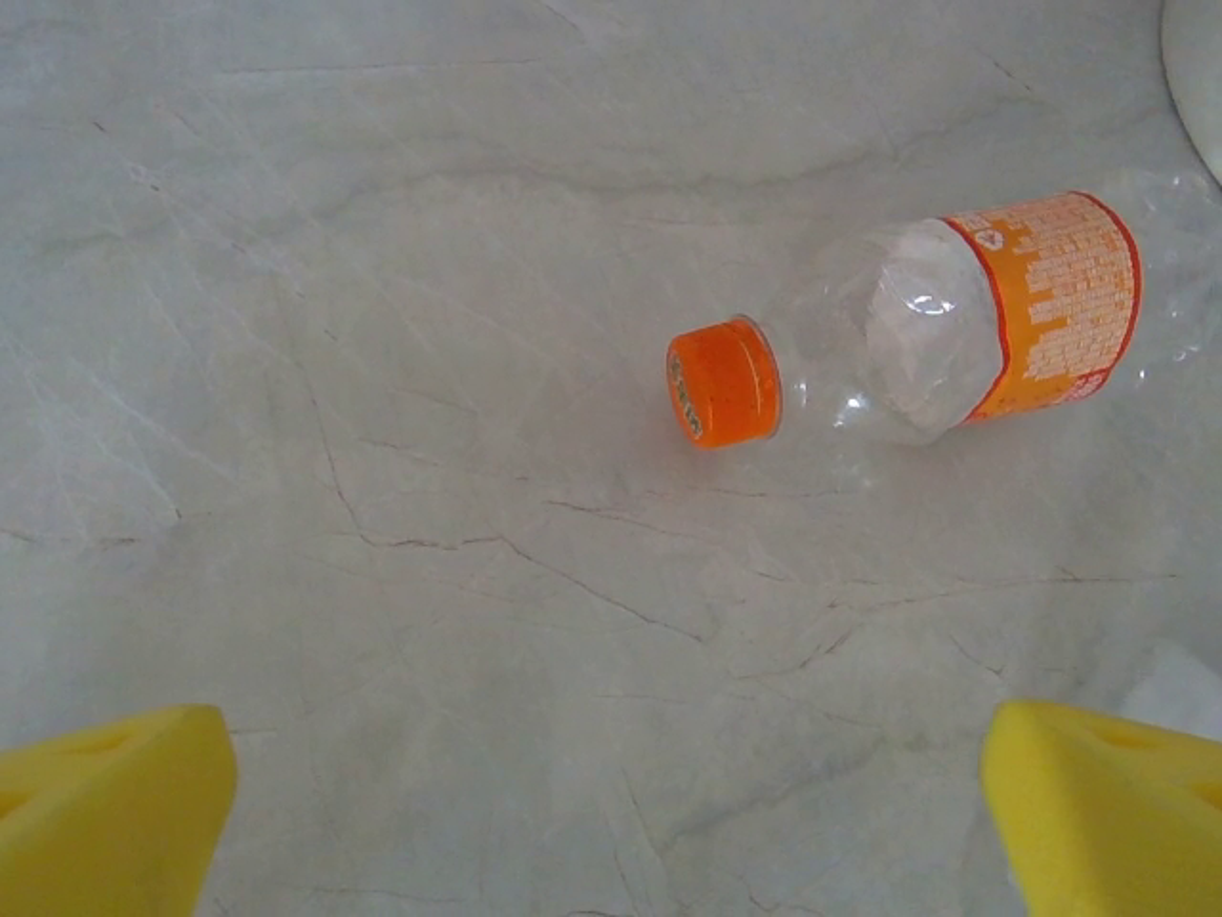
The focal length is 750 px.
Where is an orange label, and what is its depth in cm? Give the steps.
Location: (1058, 256)
Edges: (1037, 202), (1059, 403)
Size in pixels = sqrt((1059 - 1037)**2 + (403 - 202)**2) = 202 px
True size ~ 5.3 cm
Depth = focal length * true size / size in pixels = 750 * 5.3 / 202 = 19.7 cm
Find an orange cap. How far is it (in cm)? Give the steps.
Location: (722, 377)
Edges: (710, 328), (738, 441)
Size in pixels = sqrt((738 - 710)**2 + (441 - 328)**2) = 116 px
True size ~ 2.9 cm
Depth = focal length * true size / size in pixels = 750 * 2.9 / 116 = 18.8 cm
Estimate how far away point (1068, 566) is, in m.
0.219
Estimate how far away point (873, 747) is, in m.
0.195
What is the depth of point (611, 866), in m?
0.178
